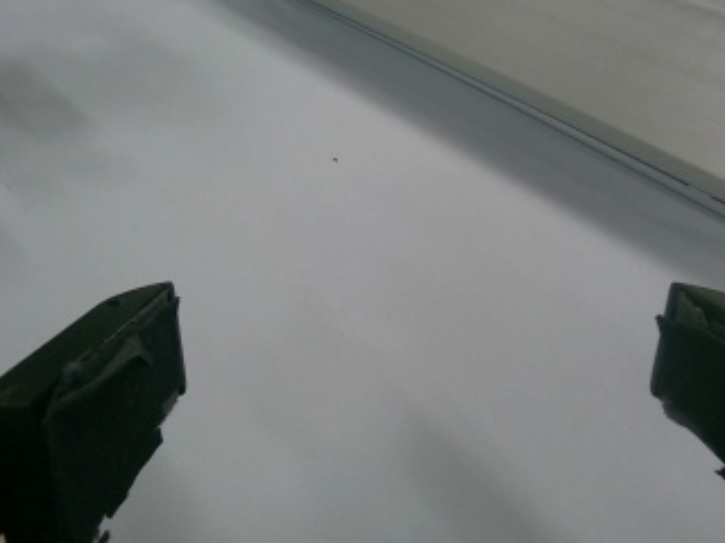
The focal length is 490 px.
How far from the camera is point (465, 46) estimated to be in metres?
0.269

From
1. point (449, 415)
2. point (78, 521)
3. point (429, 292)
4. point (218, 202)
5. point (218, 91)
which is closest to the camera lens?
point (78, 521)

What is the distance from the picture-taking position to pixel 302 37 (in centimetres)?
31.4

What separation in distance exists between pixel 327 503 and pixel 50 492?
0.108 metres

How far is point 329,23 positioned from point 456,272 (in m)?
0.212

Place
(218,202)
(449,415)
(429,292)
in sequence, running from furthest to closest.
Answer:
(218,202) > (429,292) > (449,415)

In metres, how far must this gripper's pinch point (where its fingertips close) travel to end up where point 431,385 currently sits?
0.071

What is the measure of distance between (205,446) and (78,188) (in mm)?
152

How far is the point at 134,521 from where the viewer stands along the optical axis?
0.153 m

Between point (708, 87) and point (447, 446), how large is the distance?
218 mm

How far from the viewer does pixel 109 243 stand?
22.1 cm

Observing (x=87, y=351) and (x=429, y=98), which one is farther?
(x=429, y=98)

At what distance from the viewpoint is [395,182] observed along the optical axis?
23.3 cm

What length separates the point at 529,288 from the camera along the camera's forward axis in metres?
0.193

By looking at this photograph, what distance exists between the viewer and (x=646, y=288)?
190 mm

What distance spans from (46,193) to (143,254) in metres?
0.071

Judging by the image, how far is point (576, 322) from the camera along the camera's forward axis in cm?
18.3

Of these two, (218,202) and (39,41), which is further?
(39,41)

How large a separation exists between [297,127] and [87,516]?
0.741ft

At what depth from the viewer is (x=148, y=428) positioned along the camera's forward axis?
0.076m

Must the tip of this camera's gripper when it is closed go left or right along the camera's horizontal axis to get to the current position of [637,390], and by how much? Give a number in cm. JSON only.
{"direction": "right", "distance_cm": 8.3}

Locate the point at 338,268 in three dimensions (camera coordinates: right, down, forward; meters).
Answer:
(-0.010, -0.001, 0.205)

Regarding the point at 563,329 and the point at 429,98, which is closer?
the point at 563,329

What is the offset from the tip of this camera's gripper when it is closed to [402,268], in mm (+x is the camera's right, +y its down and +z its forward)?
(5, -8, 91)

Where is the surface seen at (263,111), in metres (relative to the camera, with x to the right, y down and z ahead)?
(-0.054, -0.088, 0.271)

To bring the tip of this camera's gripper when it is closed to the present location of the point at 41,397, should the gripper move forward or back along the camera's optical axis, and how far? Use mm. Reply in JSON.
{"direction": "back", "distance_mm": 54}

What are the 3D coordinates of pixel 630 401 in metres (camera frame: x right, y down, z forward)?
(0.091, 0.044, 0.164)
